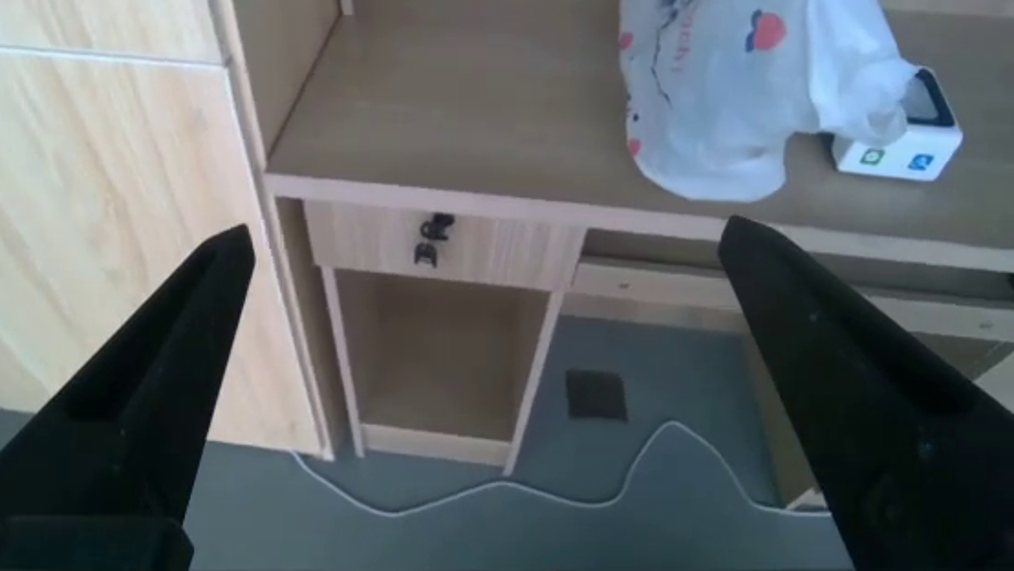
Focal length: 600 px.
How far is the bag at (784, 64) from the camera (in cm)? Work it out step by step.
Physical span ≈ 20.2 cm
Edges: (621, 64), (906, 64)
Apparent span = 906 - 621 = 285 px
Distance = focal length · physical span / apparent span = 600 · 20.2 / 285 = 42.5 cm
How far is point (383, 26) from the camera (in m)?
0.694
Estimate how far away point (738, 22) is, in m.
0.427
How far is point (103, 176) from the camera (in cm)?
55.4
